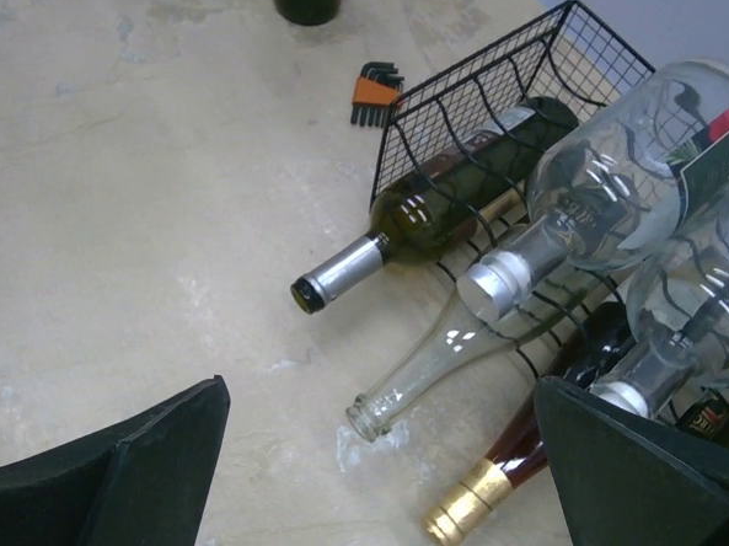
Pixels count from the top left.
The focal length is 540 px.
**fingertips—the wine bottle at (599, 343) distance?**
0.303 m.

